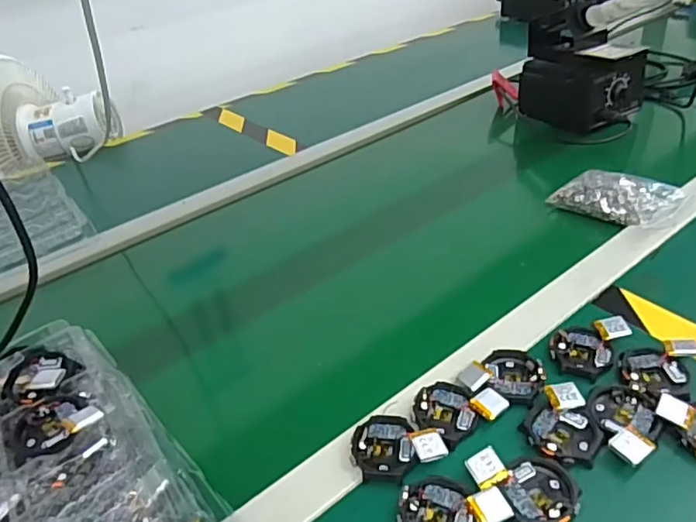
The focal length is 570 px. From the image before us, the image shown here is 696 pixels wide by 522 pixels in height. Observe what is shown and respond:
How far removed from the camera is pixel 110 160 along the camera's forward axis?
39.64 inches

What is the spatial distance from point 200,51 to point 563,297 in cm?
198.6

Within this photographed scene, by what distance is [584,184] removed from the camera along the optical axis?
0.66 metres

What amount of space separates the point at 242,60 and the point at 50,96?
50.44 inches

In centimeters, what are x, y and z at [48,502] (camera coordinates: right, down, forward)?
(-19.4, 15.6, 37.0)

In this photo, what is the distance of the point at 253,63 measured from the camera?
2.29 meters

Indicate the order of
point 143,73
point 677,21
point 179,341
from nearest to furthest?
point 179,341
point 677,21
point 143,73

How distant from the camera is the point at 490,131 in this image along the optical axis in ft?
3.23

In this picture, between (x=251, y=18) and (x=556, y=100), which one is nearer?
(x=556, y=100)

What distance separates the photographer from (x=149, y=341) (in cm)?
73.0

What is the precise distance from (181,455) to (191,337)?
1.265 feet

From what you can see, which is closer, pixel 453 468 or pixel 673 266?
pixel 453 468

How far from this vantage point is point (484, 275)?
1.05m

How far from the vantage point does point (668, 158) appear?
0.88 m

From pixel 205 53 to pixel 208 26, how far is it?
96mm

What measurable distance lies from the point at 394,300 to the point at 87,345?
2.004ft

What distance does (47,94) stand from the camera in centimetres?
108.9

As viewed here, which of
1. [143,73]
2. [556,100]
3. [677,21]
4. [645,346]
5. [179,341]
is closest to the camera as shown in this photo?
[645,346]

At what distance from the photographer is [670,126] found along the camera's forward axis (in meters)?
0.89

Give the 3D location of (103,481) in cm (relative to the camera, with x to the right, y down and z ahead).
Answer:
(-16.1, 14.5, 37.5)

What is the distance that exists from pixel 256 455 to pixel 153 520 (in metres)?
0.51

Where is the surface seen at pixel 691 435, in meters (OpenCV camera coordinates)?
(0.235, 0.120, 0.391)
